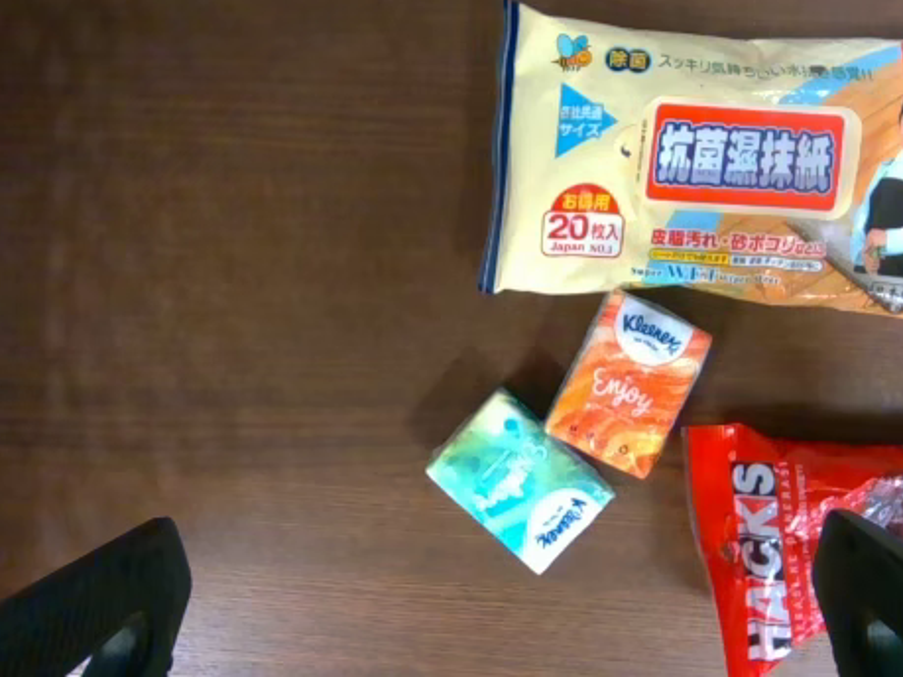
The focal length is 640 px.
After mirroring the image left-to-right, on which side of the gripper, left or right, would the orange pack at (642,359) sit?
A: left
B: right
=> A
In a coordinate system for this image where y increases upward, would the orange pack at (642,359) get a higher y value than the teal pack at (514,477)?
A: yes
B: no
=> A
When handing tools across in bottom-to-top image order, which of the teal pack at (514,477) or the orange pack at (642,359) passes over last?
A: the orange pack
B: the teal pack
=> A
